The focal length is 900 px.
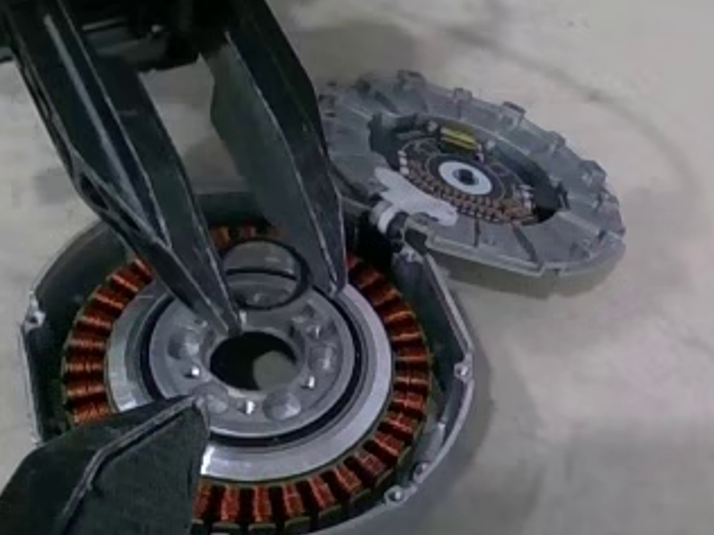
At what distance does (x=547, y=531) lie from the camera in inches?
7.68

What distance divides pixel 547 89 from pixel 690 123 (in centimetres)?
5.0

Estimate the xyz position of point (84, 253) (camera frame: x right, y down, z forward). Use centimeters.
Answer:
(-5.8, -0.2, 19.9)

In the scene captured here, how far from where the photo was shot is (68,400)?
0.180 metres

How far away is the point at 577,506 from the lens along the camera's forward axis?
7.88 inches

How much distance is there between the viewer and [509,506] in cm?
19.9

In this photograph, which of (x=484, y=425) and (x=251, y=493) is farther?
(x=484, y=425)

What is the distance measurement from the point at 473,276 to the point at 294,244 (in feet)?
0.229

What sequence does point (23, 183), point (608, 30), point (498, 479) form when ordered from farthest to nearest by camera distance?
point (608, 30) → point (23, 183) → point (498, 479)

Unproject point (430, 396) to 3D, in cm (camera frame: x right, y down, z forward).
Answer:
(1.7, 2.8, 19.2)

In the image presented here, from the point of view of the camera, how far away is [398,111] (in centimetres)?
26.0

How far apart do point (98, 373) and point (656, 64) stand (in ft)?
0.750

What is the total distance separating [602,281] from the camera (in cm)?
24.6

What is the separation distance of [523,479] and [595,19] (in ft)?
0.647

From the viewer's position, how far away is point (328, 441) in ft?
0.582

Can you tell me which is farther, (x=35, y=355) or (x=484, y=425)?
(x=484, y=425)

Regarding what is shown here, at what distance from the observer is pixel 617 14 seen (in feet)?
1.101
